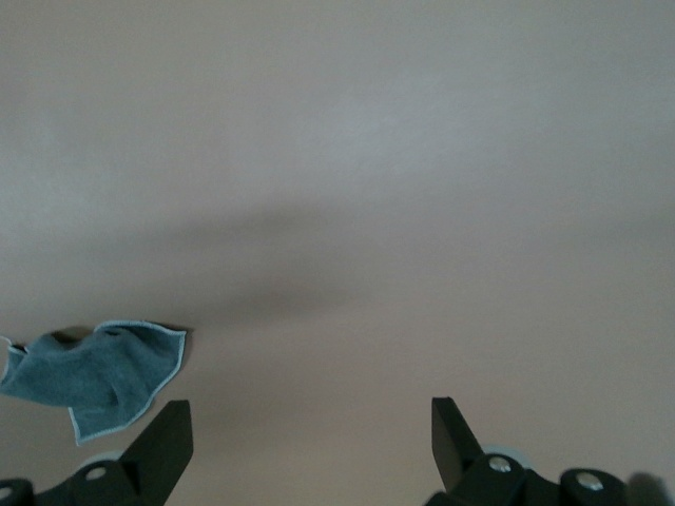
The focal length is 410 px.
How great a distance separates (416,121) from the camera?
1.579 ft

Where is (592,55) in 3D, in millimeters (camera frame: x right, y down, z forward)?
(293, -232, 470)

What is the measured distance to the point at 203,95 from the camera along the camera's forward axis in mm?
469

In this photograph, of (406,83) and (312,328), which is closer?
(406,83)

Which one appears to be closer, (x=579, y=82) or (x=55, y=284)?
(x=579, y=82)

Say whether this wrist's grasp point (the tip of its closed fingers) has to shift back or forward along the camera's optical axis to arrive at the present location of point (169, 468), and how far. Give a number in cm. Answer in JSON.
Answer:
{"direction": "back", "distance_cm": 3.3}

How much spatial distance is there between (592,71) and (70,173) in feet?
2.066

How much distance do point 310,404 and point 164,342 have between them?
0.211 metres

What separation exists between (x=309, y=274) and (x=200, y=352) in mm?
181

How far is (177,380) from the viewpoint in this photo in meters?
0.547

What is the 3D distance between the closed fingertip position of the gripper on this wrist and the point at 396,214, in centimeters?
36.7

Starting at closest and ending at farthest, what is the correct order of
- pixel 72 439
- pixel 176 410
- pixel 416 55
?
pixel 176 410 < pixel 416 55 < pixel 72 439

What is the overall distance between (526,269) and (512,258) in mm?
25

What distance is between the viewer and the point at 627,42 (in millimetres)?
468

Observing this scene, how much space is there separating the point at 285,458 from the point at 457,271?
35.5 cm

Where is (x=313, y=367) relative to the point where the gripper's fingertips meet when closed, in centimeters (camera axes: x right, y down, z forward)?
(-2.5, 9.1, 38.2)

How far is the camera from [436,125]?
0.483 metres

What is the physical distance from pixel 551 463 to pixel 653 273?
0.304 metres

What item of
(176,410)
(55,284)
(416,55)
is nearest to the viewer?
(176,410)

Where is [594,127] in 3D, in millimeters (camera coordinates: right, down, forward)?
(306, -154, 487)

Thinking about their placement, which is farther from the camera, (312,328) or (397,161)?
(312,328)

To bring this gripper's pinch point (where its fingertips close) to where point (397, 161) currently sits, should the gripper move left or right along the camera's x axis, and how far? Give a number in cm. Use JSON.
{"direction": "right", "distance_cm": 7.9}

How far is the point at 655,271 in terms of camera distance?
528mm

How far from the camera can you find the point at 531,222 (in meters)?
0.511

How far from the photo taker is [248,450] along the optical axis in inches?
22.52

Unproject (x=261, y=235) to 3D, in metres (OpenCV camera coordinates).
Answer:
(-0.098, -0.024, 0.506)

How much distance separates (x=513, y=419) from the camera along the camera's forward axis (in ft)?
1.874
